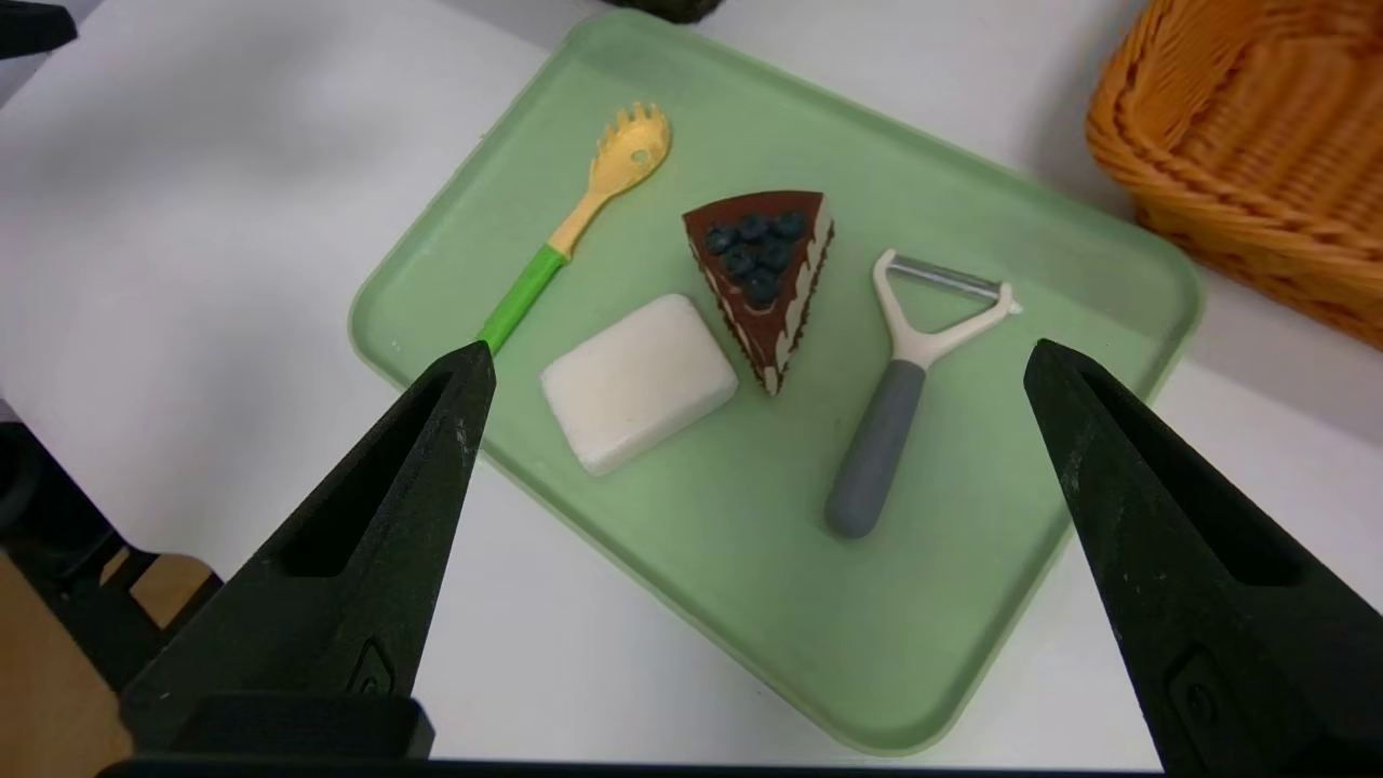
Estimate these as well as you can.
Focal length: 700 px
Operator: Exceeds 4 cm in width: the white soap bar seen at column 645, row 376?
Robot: Yes
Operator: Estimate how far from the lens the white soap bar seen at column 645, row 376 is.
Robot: Roughly 33.4 cm
